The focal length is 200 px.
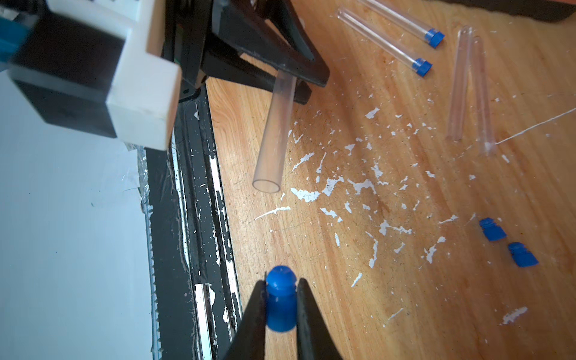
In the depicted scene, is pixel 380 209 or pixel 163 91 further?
pixel 380 209

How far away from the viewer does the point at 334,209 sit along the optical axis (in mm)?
261

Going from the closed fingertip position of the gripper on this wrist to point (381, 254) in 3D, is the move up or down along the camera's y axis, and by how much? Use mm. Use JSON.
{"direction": "down", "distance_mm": 38}

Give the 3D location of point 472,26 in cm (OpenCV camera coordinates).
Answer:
(26.1, -19.0, 27.5)

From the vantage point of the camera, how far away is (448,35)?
278 millimetres

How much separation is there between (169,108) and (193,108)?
27.6cm

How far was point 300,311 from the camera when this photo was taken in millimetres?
78

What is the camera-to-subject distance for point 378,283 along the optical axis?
9.35 inches

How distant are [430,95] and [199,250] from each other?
0.370 meters

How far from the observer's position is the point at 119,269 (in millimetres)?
296

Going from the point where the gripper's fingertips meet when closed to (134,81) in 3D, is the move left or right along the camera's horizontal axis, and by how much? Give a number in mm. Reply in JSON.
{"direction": "left", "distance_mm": 56}

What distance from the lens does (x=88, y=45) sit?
0.071m

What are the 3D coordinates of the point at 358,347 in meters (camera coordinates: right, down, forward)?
(0.087, 0.182, 0.229)

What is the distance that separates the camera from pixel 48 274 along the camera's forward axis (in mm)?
315

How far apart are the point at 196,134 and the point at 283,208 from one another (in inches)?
6.96

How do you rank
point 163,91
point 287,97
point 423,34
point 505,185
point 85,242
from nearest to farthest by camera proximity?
point 163,91, point 287,97, point 505,185, point 423,34, point 85,242

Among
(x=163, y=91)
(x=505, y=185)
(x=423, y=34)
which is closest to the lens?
(x=163, y=91)

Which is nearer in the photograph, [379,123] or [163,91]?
[163,91]

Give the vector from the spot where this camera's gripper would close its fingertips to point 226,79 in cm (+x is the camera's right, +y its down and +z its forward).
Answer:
(-4.2, -11.9, 5.8)

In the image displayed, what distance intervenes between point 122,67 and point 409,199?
285 millimetres

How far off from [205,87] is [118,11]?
27.7 cm

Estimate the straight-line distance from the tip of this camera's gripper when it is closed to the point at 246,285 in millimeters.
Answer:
192

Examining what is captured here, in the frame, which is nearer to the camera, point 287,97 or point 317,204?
point 287,97

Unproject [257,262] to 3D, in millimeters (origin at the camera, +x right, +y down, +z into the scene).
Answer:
(-32, 107, 265)

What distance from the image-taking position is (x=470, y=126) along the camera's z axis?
252 millimetres

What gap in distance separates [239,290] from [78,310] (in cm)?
25.0

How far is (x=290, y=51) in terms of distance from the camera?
0.126 metres
